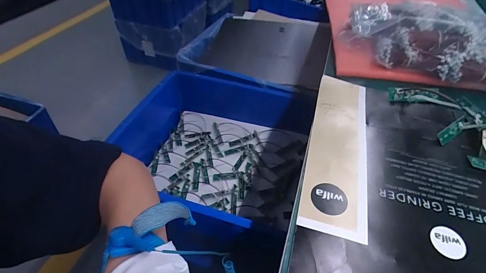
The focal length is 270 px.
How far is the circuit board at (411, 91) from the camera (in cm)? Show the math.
Edges: (388, 96), (439, 96)
Physical span: about 8.6 cm
Span in the image = 439 - 388 = 51 px
Depth = focal length * physical span / span in the image = 270 * 8.6 / 51 = 45.5 cm
